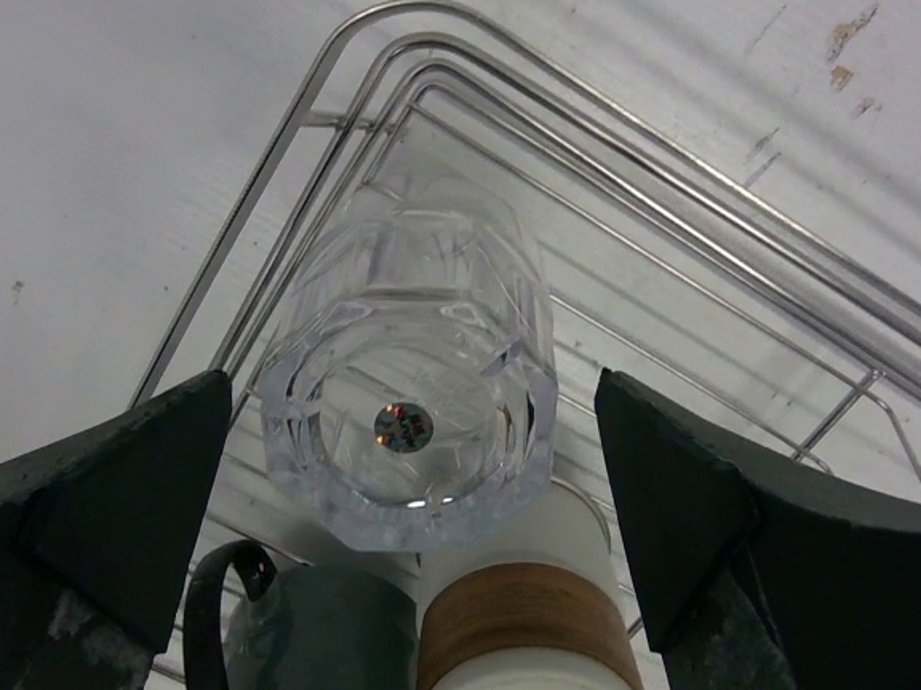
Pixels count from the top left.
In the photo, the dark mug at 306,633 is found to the left of the gripper.
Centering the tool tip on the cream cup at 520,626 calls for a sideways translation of 0.03 m to the right.
